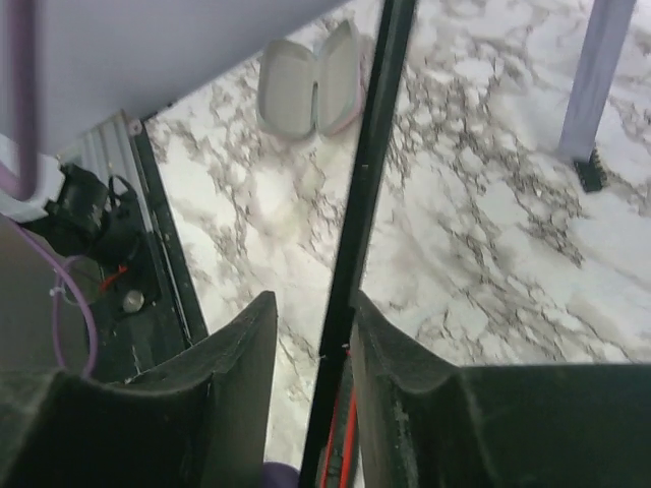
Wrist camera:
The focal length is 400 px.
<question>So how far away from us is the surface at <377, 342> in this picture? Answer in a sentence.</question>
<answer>It's roughly 0.094m from the lens.</answer>
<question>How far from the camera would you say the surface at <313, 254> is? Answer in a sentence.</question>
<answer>The surface at <313, 254> sits about 0.473m away.</answer>
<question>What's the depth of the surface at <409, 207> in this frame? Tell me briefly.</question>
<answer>0.464m, roughly.</answer>
